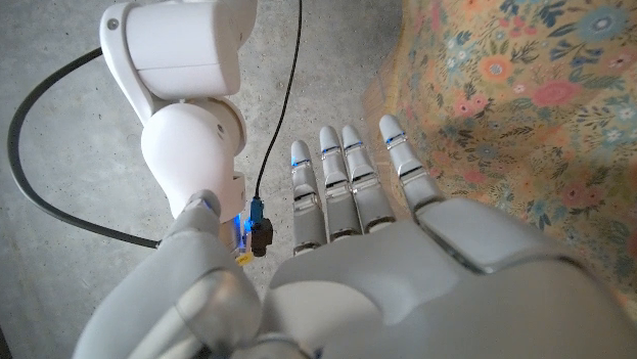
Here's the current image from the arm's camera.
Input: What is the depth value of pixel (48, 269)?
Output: 81.5 cm
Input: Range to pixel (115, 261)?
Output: 82.8 cm
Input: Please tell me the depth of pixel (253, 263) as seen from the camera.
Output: 82.7 cm
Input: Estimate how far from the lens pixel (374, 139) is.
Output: 73.4 cm
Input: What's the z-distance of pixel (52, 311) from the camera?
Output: 83.1 cm
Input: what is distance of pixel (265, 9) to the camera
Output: 77.8 cm
